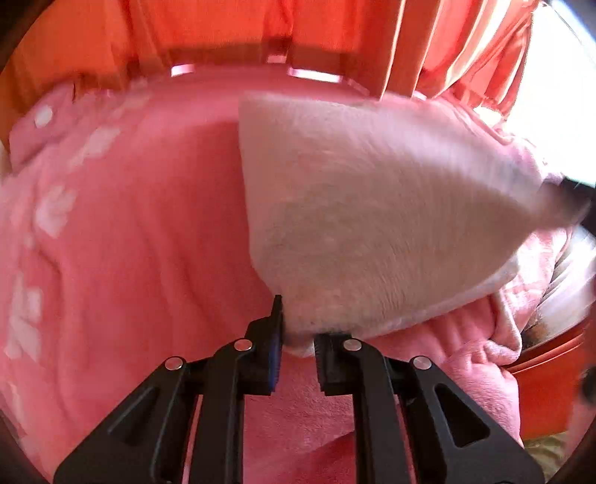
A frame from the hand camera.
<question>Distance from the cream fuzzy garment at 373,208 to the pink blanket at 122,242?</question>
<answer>18.9 centimetres</answer>
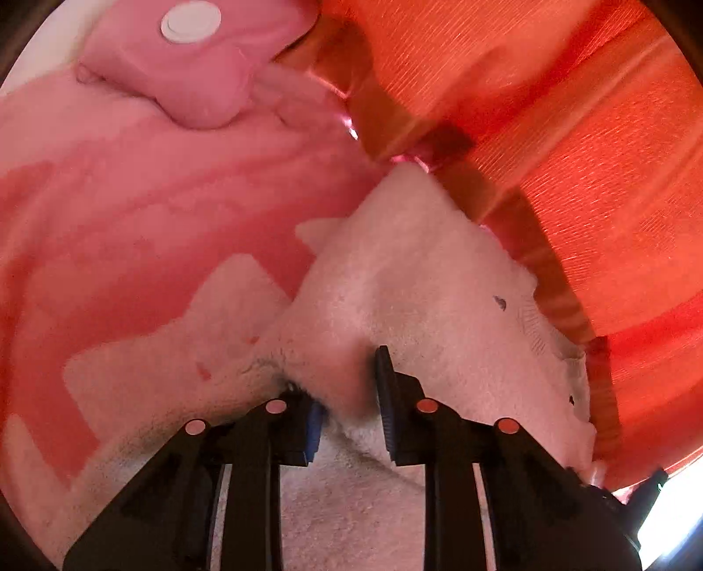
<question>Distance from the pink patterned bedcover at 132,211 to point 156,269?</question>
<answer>3.7 centimetres</answer>
